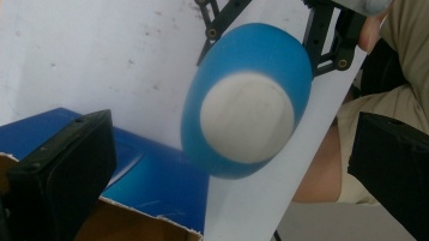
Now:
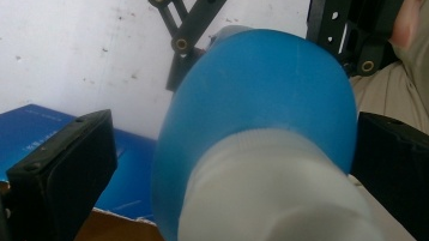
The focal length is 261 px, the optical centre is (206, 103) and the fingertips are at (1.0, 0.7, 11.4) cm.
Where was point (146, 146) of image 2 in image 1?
[164, 152]
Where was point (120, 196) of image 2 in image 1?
[142, 195]
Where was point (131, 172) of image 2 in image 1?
[150, 174]
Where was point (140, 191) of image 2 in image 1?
[159, 191]
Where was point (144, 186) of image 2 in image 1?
[162, 187]
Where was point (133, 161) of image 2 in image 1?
[151, 164]
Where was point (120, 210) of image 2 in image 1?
[142, 207]
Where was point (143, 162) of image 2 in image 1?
[160, 165]
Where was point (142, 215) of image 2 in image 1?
[161, 213]
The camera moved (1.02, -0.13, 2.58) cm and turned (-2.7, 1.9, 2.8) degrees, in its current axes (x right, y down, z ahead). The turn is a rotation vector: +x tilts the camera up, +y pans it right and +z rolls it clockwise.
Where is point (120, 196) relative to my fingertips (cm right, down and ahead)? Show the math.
In image 1: (142, 195)
Lens distortion: small
Corrected for the turn = (142, 195) rotated by (2.7, -1.9, -2.8) degrees = (138, 185)
Shift in x = 138 − 120 = 18 px
Pixels from centre = 138 − 206 = -68 px
Depth = (focal length × move right − pixels from centre × move ahead) ÷ shift = (261 × 1.02 − (-68) × 2.58) ÷ 18 = (266.22 − (-175.44)) ÷ 18 = 441.66 ÷ 18 = 24.5 cm
Right of the camera = (x − centre x) × depth ÷ focal length = (120 − 206) × 24.5 ÷ 261 = -8.1 cm
Down from the camera = (y − centre y) × depth ÷ focal length = (196 − 103) × 24.5 ÷ 261 = 8.7 cm
From the fingertips = (right, down, depth) − fingertips = (-8.1, 8.7, 24.5) − (1.0, 0.7, 11.4) = (-9.1, 8.0, 13.1) cm
Would the fingertips close on that exact spot? no
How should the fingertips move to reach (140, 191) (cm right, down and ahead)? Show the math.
In image 1: (159, 191)
Lens distortion: small
Corrected for the turn = (159, 191) rotated by (2.7, -1.9, -2.8) degrees = (155, 180)
Shift in x = 155 − 140 = 15 px
Pixels from centre = 155 − 206 = -51 px
Depth = (focal length × move right − pixels from centre × move ahead) ÷ shift = (261 × 1.02 − (-51) × 2.58) ÷ 15 = (266.22 − (-131.58)) ÷ 15 = 397.8 ÷ 15 = 26.5 cm
Right of the camera = (x − centre x) × depth ÷ focal length = (140 − 206) × 26.5 ÷ 261 = -6.7 cm
Down from the camera = (y − centre y) × depth ÷ focal length = (191 − 103) × 26.5 ÷ 261 = 8.9 cm
From the fingertips = (right, down, depth) − fingertips = (-6.7, 8.9, 26.5) − (1.0, 0.7, 11.4) = (-7.7, 8.2, 15.1) cm
Would the fingertips close on that exact spot? no
